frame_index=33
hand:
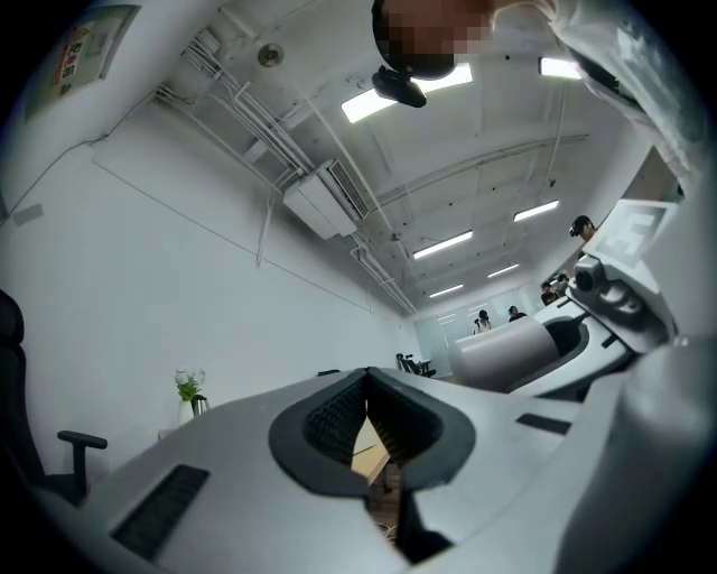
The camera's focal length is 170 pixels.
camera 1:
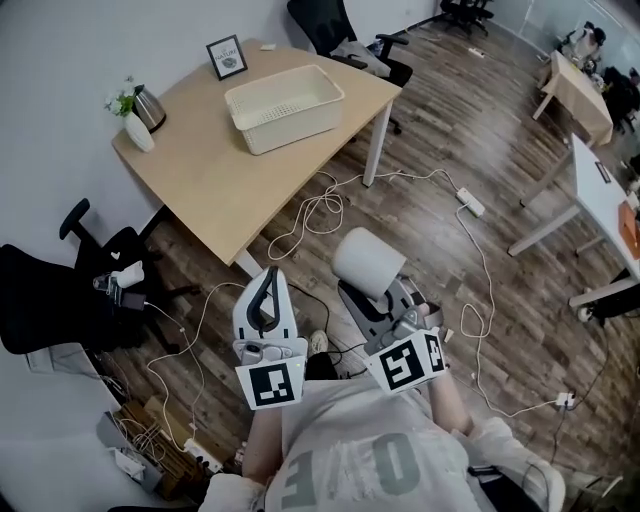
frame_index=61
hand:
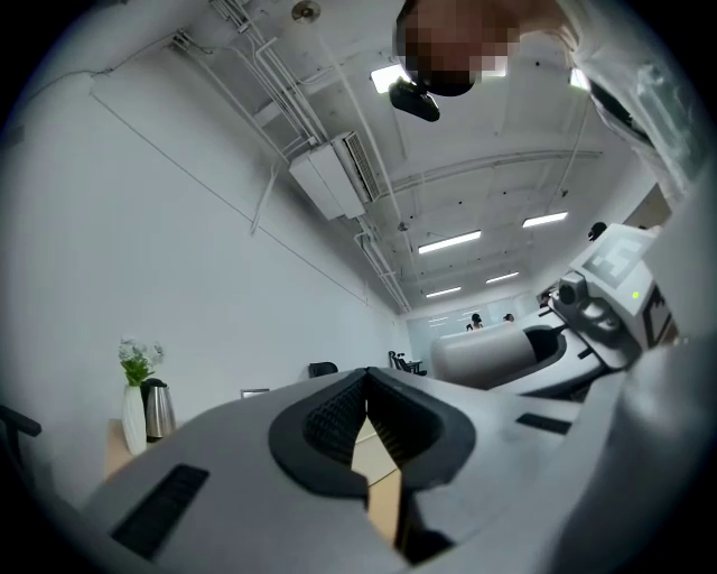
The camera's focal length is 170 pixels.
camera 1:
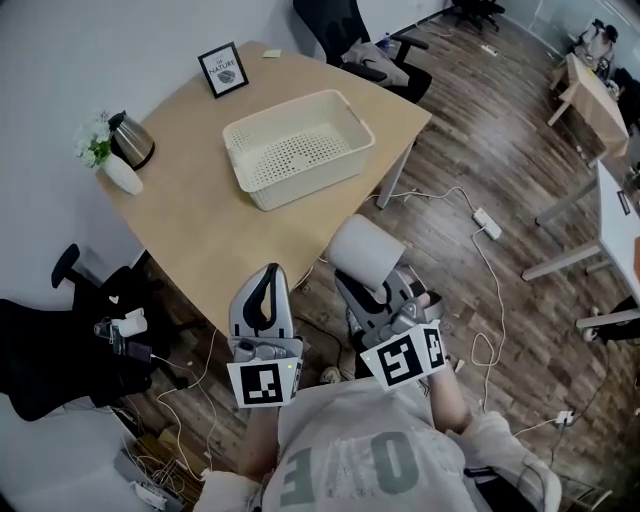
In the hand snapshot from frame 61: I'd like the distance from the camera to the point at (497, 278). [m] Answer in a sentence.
The image puts the point at (497, 278) at a depth of 5.16 m.

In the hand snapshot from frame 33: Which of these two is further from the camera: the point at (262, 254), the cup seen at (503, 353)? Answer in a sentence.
Between the point at (262, 254) and the cup seen at (503, 353), the more distant from the lens is the point at (262, 254).

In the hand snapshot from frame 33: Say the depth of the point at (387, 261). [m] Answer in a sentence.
The point at (387, 261) lies at roughly 4.69 m from the camera.

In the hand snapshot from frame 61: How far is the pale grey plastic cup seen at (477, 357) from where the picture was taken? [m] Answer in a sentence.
The image puts the pale grey plastic cup seen at (477, 357) at a depth of 0.13 m.

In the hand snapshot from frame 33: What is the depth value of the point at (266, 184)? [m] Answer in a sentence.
The point at (266, 184) has a depth from the camera of 1.84 m.

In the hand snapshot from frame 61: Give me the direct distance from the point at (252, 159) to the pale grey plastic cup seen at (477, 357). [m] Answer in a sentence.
Measured in 3D, the distance from the point at (252, 159) to the pale grey plastic cup seen at (477, 357) is 2.14 m.

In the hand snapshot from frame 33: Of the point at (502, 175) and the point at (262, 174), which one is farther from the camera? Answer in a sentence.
Depth comparison of the point at (262, 174) and the point at (502, 175): the farther is the point at (502, 175).

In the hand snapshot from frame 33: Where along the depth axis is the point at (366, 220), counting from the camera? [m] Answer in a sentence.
The camera is separated from the point at (366, 220) by 3.28 m.

